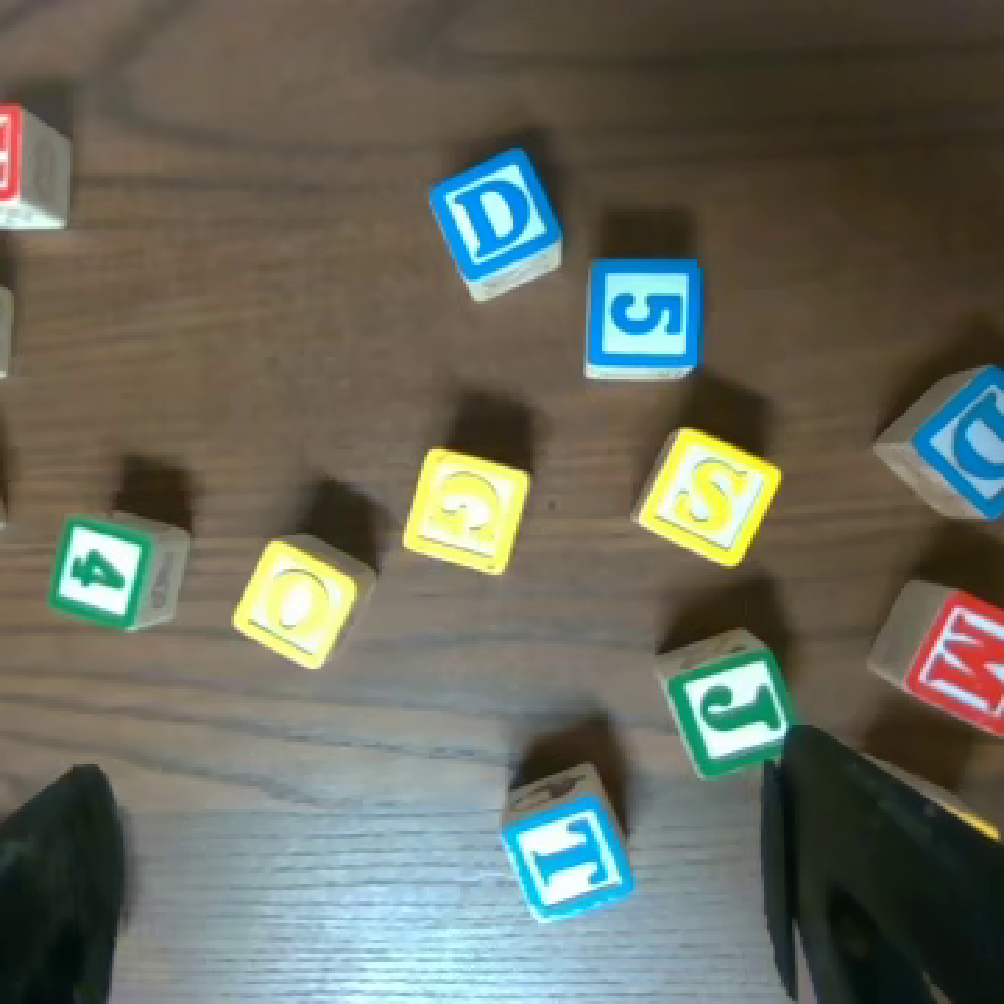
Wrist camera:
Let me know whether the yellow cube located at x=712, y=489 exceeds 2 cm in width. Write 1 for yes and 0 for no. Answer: 1
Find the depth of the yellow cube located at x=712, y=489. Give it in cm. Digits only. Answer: 24.8
